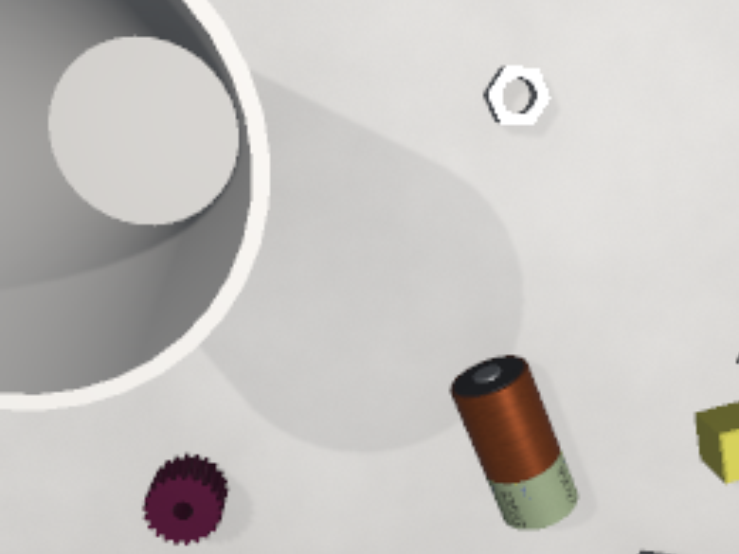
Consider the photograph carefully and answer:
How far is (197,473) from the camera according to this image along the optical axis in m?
0.24

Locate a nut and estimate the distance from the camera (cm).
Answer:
(535, 95), 22.3 cm

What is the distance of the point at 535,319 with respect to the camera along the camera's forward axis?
0.25 metres

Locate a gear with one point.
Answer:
[186,498]

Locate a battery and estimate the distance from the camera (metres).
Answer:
(515, 441), 0.228 metres

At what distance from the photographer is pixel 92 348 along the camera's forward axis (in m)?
0.15

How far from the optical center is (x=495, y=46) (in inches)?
8.90

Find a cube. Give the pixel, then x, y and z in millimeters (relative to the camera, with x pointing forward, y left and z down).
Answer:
(737, 441), at (241, -120, 53)

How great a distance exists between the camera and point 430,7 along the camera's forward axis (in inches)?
8.76
